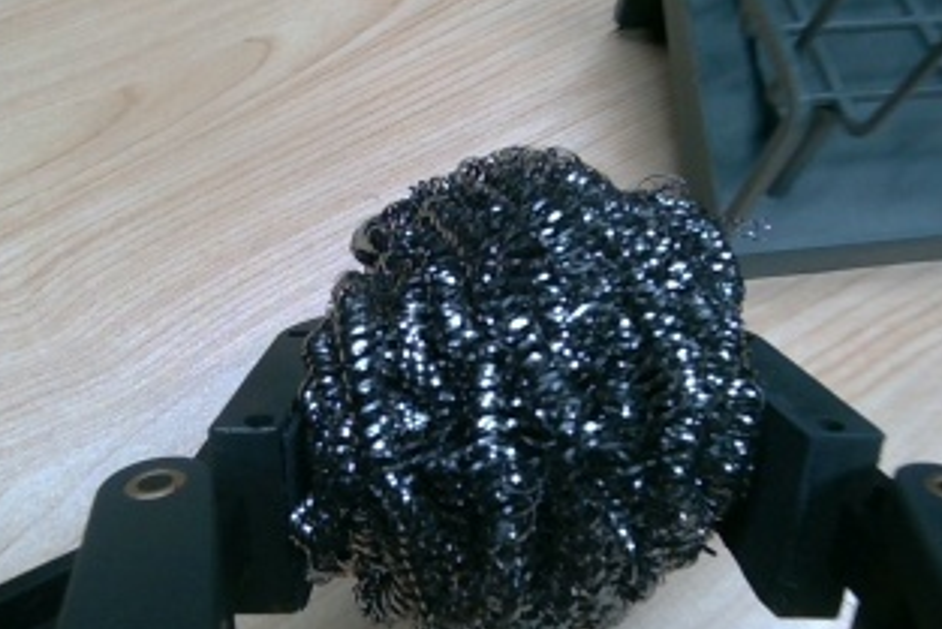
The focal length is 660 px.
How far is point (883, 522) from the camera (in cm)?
6.6
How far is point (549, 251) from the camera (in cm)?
7.3
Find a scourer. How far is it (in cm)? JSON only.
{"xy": [534, 398], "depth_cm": 6.6}
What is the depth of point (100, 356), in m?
0.156
